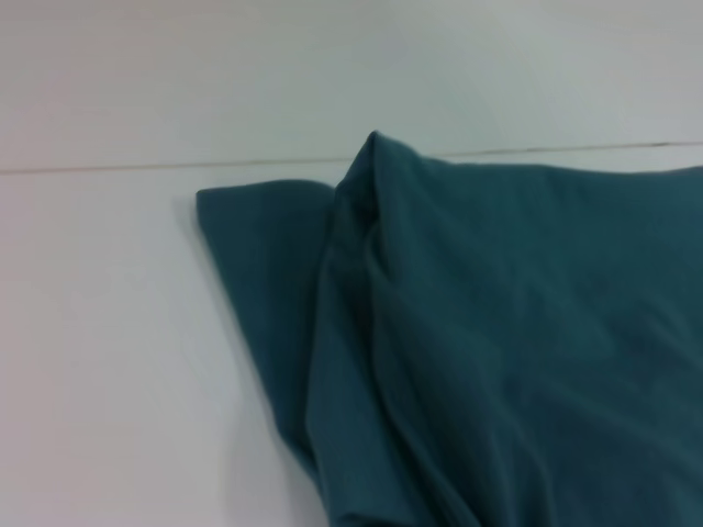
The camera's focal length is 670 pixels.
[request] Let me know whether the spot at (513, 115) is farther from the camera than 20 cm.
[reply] Yes.
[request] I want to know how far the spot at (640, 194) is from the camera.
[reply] 39.2 cm.
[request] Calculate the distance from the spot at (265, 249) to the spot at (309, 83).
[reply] 15.5 cm.
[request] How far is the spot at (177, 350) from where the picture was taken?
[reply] 24.5 cm.
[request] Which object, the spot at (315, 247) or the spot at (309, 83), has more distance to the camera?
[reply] The spot at (309, 83).
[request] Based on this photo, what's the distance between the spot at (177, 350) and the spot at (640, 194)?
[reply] 28.5 cm.
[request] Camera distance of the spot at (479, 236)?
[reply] 32.5 cm.
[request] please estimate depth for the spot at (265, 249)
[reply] 28.8 cm.
